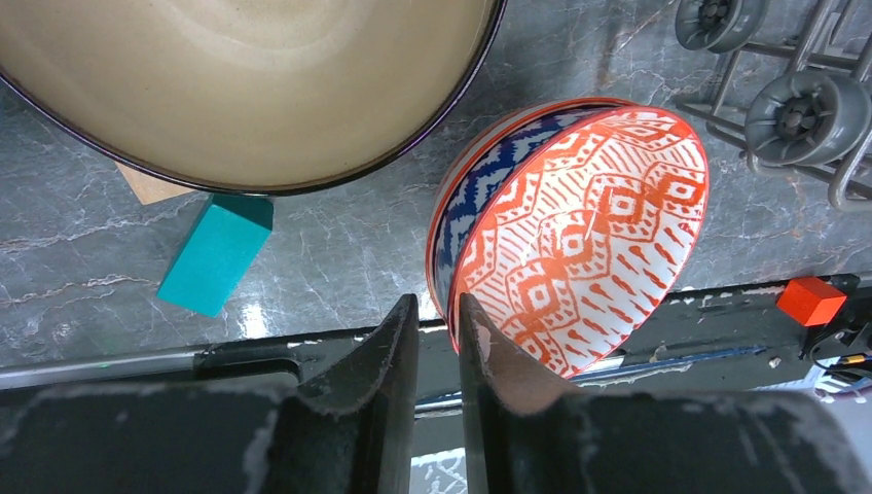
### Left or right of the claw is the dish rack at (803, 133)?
right

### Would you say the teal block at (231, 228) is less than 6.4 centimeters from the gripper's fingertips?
no

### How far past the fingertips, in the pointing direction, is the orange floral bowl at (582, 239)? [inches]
1.9 inches

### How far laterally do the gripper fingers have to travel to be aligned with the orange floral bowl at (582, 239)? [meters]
0.065 meters right

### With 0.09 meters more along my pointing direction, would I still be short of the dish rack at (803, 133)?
no

